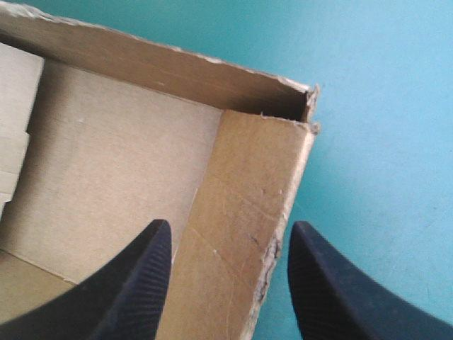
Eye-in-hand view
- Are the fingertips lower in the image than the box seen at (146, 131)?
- Yes.
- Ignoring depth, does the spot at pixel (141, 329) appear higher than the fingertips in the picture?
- No.
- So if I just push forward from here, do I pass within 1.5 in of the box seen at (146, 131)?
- no
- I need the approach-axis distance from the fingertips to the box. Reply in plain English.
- 6.3 in more.
